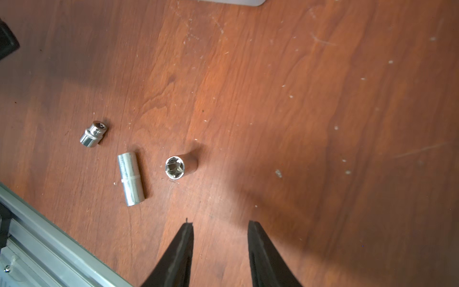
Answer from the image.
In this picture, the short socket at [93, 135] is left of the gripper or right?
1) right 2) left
2
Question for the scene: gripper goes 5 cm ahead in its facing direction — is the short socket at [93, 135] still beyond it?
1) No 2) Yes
2
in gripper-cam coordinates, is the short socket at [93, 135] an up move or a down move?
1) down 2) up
2
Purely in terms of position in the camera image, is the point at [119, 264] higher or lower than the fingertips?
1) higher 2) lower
2
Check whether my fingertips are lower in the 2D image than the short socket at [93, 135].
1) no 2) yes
2
